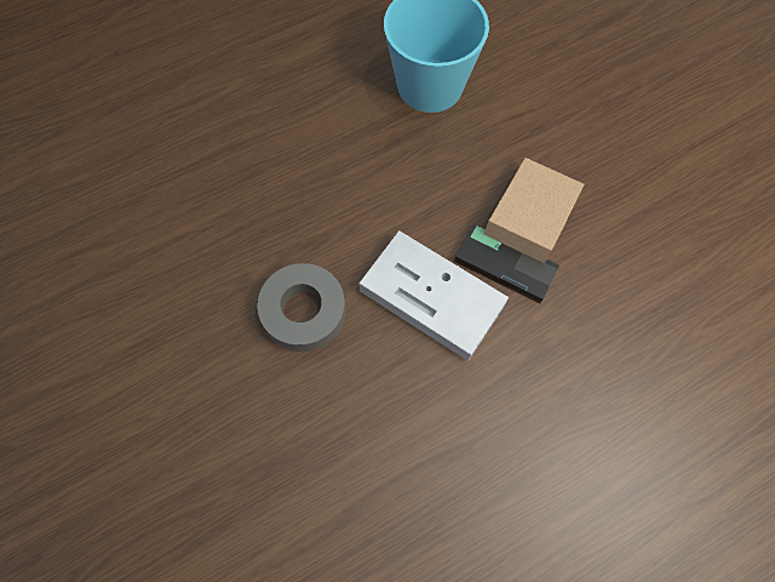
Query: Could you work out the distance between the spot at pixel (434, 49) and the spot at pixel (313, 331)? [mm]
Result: 293 millimetres.
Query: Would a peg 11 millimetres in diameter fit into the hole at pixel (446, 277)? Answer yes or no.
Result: No.
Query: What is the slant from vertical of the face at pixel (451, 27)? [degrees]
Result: 10°.
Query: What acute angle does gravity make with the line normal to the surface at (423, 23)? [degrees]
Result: 80°.
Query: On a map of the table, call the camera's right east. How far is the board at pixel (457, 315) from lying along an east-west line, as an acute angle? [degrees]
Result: 34°.
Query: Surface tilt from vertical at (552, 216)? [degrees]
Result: 82°.
